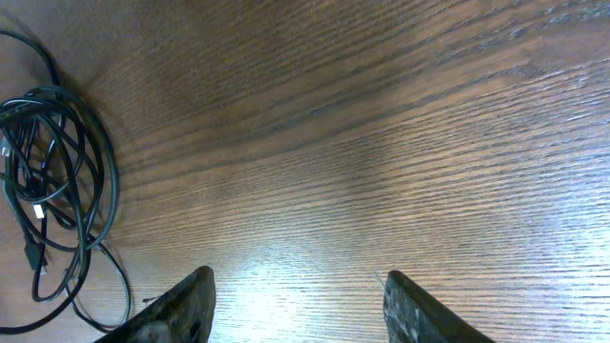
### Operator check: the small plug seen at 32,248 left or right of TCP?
left

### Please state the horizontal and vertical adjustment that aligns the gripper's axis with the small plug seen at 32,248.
left by 25.4 cm, down by 11.4 cm

